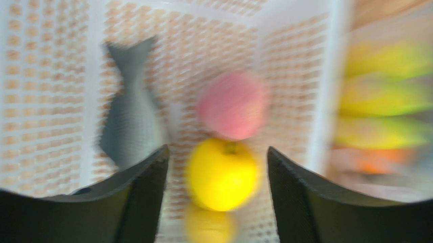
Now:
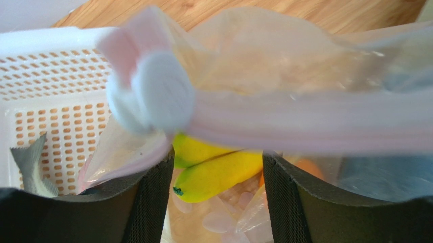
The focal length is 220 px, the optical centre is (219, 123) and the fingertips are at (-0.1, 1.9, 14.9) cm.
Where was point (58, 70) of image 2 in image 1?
out of view
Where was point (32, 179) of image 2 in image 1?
[133, 86]
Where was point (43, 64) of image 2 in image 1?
out of view
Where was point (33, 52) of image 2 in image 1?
out of view
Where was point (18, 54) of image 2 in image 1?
out of view
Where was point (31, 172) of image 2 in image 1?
[133, 77]
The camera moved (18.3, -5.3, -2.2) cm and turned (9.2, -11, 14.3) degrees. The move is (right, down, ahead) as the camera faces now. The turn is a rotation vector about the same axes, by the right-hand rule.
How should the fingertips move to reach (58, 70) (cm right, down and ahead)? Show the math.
Match in image 1: out of view, so can't triangulate
Depth ≈ 24.8 cm
Right of the camera ≈ -18.4 cm
Down from the camera ≈ -6.1 cm
Offset = (right, down, depth) - fingertips = (-18.4, -6.1, 24.8) - (-0.1, 1.9, 14.9) = (-18.3, -8.0, 9.9) cm
Between the fingers? no
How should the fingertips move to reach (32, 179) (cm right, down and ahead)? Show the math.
Match in image 1: (133, 86)
Lens distortion: small
Corrected for the turn = (133, 86) rotated by (-9.2, 11, -14.3) degrees = (177, 138)
Parallax in x = 177 - 32 = 145 px
Pixels from centre = 177 - 219 = -42 px
Depth = (focal length · move right - pixels from centre · move ahead) / parallax = (220 · 18.3 - (-42) · (-2.2)) / 145 = (4026 - 92.4) / 145 = 3933.6 / 145 = 27.1 cm
Right of the camera ≈ -23.3 cm
Down from the camera ≈ 7.0 cm
Offset = (right, down, depth) - fingertips = (-23.3, 7.0, 27.1) - (-0.1, 1.9, 14.9) = (-23.2, 5.1, 12.2) cm
Between the fingers? no
